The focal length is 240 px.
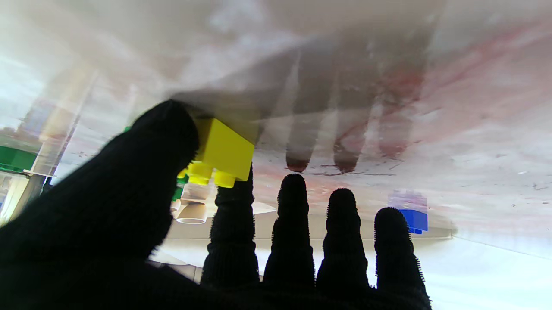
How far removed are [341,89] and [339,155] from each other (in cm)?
5.8

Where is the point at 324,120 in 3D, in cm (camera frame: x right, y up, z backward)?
(1.6, 1.4, -8.6)

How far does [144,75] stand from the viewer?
7.3cm

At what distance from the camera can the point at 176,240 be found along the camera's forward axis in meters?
0.622

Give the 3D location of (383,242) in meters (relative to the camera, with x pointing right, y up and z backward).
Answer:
(0.060, -0.048, -0.136)

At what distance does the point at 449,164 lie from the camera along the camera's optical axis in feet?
0.363

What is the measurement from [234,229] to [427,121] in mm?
101

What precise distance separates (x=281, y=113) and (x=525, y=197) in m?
0.170

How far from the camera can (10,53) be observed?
0.235 ft

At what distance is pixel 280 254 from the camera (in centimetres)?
12.9

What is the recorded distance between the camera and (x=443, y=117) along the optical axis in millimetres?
73

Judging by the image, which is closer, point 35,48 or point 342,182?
point 35,48

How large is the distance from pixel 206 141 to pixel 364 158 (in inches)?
3.01

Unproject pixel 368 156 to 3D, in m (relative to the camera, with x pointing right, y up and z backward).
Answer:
(0.044, 0.001, -0.117)

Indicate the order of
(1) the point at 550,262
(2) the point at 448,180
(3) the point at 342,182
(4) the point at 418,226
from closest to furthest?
(2) the point at 448,180, (3) the point at 342,182, (4) the point at 418,226, (1) the point at 550,262

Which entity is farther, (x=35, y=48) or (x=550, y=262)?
(x=550, y=262)

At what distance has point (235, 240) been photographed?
0.122m

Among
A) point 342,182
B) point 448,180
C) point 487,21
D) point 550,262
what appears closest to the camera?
point 487,21

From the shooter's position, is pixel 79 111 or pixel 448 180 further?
pixel 448 180

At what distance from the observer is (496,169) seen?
0.108m

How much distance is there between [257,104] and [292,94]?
0.047 ft

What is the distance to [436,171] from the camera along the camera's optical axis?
0.122 metres

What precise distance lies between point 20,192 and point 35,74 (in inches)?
68.70
